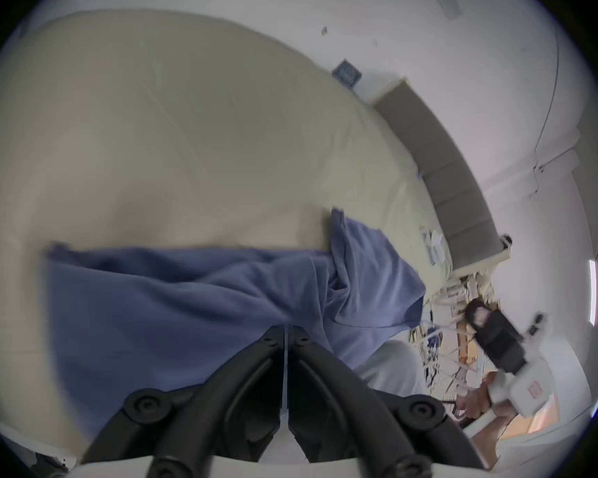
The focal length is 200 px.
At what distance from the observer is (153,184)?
127mm

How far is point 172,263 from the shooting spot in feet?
0.390

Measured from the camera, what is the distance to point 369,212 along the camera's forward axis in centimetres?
35.5

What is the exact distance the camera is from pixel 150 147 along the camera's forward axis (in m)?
0.131

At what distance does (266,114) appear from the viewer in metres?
0.255

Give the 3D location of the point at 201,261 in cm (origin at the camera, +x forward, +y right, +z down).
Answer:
(13.3, -7.2, 1.6)

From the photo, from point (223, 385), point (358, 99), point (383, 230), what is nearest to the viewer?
point (223, 385)

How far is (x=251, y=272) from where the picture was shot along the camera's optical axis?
0.152m

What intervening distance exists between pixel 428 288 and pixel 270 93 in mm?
628

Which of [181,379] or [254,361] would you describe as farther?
[181,379]

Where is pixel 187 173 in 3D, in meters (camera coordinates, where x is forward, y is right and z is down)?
(0.149, -0.098, -0.059)

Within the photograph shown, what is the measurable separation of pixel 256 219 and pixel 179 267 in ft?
0.278

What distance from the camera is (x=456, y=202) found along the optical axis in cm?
73.5

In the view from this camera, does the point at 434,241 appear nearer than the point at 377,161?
No

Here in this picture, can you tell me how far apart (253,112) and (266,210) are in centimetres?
16.3

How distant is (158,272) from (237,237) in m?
0.072

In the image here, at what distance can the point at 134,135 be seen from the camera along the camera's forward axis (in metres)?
0.122

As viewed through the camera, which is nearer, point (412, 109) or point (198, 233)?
point (198, 233)

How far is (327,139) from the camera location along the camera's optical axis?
351 mm

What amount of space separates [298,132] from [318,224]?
0.166 metres

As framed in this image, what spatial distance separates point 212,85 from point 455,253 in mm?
1044

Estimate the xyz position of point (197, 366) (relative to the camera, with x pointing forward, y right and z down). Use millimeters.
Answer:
(107, -71, 91)

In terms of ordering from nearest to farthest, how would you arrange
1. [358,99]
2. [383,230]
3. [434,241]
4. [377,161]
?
[383,230]
[377,161]
[434,241]
[358,99]
